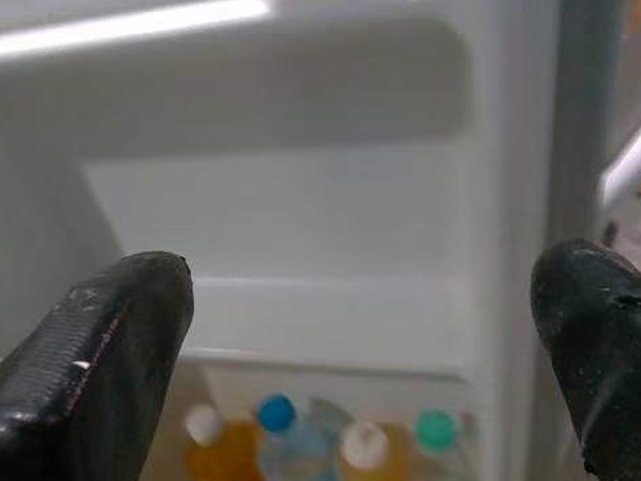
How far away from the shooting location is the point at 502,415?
0.359 m

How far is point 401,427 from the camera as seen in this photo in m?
0.474

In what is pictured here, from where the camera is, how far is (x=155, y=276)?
8.5 cm

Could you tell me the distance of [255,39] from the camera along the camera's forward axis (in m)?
0.242

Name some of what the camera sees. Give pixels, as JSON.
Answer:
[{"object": "fridge door", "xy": [340, 221]}]

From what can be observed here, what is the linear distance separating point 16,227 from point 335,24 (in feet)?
1.058

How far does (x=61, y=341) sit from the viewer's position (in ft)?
0.214

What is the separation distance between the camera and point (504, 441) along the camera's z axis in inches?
14.72

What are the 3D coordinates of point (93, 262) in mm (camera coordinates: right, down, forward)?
(-191, 19, 460)

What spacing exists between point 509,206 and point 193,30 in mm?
169

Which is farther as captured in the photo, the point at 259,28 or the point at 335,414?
the point at 335,414

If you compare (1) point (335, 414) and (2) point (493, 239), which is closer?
(2) point (493, 239)

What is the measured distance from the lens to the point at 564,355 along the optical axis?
87 millimetres

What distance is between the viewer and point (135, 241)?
43.6 cm

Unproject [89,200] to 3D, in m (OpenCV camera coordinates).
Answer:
(-0.177, -0.031, 0.419)

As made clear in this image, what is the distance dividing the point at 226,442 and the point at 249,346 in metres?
0.163

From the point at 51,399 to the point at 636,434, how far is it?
71 millimetres

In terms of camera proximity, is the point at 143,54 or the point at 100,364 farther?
the point at 143,54
